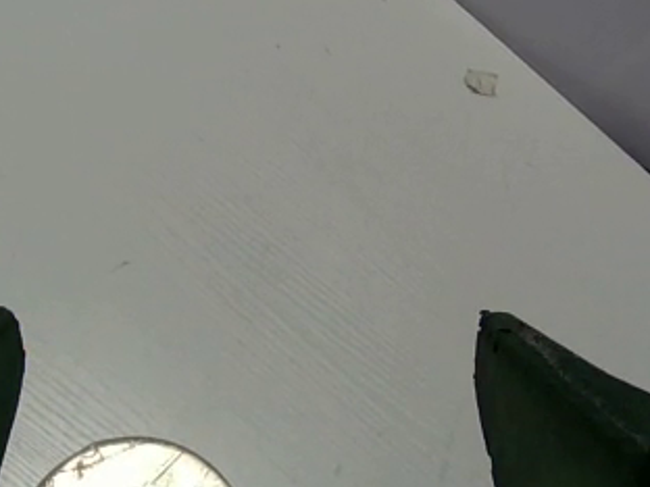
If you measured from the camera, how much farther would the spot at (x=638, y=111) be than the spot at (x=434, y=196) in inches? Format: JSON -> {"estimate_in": 4.3}
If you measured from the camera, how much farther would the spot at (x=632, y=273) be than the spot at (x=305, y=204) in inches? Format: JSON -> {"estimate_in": 4.0}
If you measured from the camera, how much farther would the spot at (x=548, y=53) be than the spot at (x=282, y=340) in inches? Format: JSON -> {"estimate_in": 7.7}
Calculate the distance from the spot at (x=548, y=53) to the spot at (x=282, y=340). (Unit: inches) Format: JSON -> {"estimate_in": 13.4}
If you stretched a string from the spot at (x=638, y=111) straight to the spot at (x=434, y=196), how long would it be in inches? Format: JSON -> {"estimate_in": 8.5}
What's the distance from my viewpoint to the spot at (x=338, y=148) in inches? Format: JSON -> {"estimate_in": 20.2}
